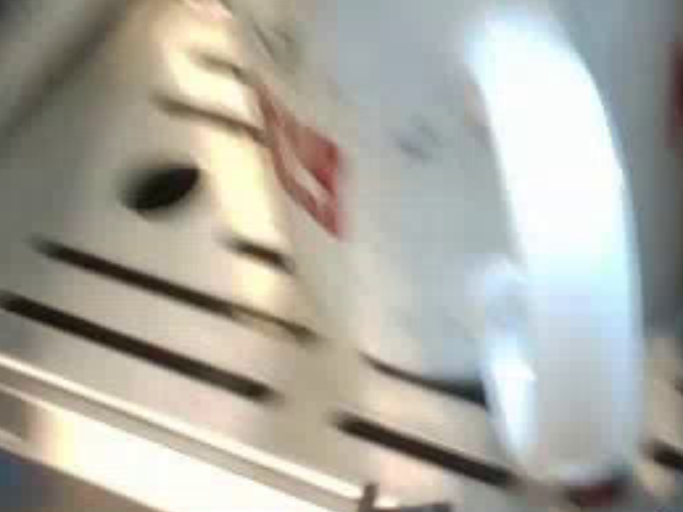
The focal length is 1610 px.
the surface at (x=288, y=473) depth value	29 centimeters
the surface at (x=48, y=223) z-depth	35 centimeters
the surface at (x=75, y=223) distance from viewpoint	34 centimeters
